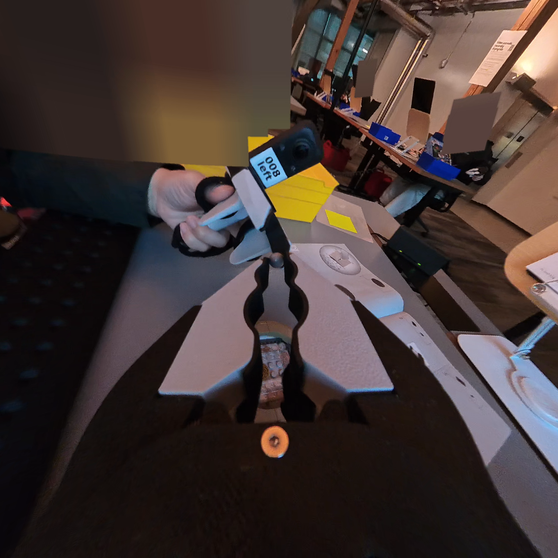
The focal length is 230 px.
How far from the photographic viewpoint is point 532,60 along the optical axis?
411.0 centimetres

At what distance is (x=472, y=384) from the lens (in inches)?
13.54

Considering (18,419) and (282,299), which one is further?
(282,299)

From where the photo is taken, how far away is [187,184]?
231 millimetres

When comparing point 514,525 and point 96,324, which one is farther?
point 96,324

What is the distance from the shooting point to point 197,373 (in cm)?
6.9

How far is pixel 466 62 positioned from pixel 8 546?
735.8cm

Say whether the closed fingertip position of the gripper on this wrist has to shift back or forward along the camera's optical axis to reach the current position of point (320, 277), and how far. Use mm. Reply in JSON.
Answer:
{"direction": "back", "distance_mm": 41}

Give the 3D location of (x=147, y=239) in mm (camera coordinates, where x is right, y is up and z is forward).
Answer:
(-183, 55, 327)

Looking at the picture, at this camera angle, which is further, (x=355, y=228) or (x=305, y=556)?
(x=355, y=228)

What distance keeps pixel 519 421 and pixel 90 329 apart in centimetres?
52.7

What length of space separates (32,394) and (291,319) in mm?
241

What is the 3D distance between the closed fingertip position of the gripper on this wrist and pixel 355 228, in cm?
50.4

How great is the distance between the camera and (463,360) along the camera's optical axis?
374 millimetres

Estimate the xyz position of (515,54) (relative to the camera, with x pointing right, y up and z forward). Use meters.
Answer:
(2.374, 2.258, 2.351)

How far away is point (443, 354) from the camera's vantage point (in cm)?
36.5

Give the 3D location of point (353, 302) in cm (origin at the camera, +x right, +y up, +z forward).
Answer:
(3.1, -1.0, 9.6)

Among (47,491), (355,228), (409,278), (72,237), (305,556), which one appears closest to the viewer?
(305,556)

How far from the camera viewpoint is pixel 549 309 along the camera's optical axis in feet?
0.979

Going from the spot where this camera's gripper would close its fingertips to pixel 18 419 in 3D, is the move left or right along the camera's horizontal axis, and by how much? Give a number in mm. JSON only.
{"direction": "left", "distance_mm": 162}

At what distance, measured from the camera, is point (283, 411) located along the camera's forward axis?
0.195 metres

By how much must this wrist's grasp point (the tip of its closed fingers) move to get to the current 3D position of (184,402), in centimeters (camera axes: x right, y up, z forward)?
(-2.3, -4.6, -9.1)

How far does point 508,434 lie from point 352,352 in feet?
1.286

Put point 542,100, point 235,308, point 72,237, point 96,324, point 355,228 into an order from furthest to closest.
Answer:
point 542,100 > point 355,228 > point 72,237 > point 96,324 > point 235,308

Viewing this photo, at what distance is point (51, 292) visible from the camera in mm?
210

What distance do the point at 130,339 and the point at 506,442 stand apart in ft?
1.487

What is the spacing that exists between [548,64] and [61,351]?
296.38 inches
